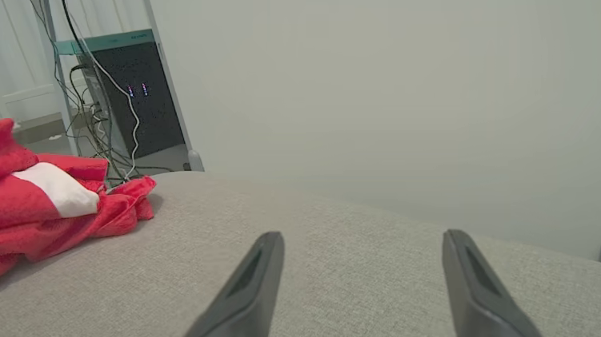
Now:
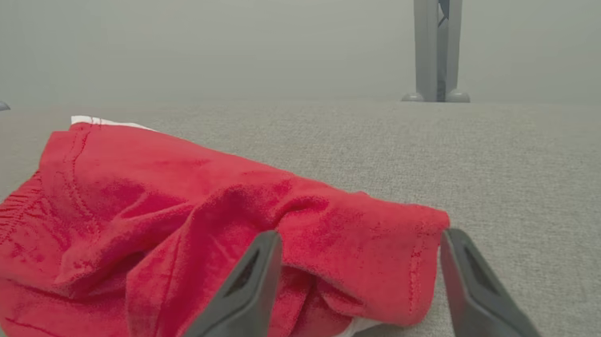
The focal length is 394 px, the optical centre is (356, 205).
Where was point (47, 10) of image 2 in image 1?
[258, 86]
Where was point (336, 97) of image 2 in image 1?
[519, 222]
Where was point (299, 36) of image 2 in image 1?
[495, 153]
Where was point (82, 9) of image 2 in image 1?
[287, 90]
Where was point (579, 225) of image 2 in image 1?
out of view
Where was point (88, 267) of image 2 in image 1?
out of view
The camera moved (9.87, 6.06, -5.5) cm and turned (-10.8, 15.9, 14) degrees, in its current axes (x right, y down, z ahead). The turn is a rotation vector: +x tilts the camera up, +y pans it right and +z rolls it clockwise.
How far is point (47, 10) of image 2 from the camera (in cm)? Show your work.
Match in image 1: (258, 86)
Lens distortion: too large to triangulate
Estimated depth ≈ 71.8 cm
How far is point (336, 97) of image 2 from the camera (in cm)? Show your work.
Match in image 1: (519, 222)
Lens distortion: small
Corrected for the turn = (519, 222) rotated by (10.8, -15.9, -14) degrees = (394, 124)
Disparity in x = 394 - 336 = 58 px
Pixels from centre = 394 - 356 = 38 px
Depth = (focal length × move right - pixels from centre × move ahead) / disparity = (394 × 9.87 - 38 × (-5.5)) / 58 = (3888.78 - (-209)) / 58 = 4097.78 / 58 = 70.7 cm
